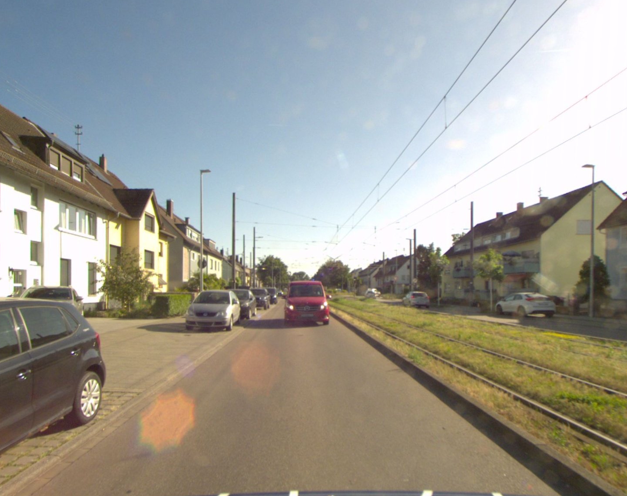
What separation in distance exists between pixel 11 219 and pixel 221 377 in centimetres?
1442

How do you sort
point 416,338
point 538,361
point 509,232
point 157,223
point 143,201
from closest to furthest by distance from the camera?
point 538,361 → point 416,338 → point 143,201 → point 157,223 → point 509,232

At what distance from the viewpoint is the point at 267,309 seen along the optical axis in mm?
30035

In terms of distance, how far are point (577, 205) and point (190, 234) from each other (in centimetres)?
3966

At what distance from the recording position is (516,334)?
43.7ft

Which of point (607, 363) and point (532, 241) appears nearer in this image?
point (607, 363)

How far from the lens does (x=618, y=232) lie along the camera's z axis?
29705 millimetres

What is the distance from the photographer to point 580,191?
1628 inches

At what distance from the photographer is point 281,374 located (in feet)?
24.5

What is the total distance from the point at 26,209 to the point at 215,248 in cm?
4265

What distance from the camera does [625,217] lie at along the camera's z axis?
95.8 ft

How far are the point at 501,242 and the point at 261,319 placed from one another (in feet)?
113

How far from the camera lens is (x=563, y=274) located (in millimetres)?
38245

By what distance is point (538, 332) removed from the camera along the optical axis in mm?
14277

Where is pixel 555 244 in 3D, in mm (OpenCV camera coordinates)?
(22557, -121, 38564)

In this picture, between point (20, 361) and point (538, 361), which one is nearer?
point (20, 361)

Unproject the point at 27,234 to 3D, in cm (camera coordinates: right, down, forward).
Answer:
(-1277, -54, 1713)

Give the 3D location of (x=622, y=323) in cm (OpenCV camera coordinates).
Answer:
(1435, 364, 1895)

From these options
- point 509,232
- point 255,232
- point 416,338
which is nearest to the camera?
point 416,338

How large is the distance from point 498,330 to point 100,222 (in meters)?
22.0

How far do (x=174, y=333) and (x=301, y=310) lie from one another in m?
5.20

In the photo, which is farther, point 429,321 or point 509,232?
point 509,232

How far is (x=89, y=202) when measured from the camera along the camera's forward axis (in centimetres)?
2145
